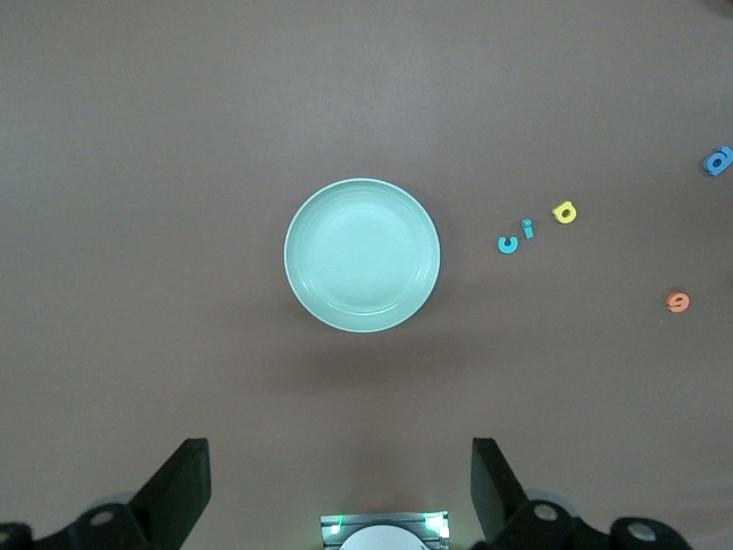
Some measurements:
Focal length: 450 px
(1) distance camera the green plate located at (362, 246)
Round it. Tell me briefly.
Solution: 58 centimetres from the camera.
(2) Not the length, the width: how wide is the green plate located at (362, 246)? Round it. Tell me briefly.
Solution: Somewhere near 20 centimetres.
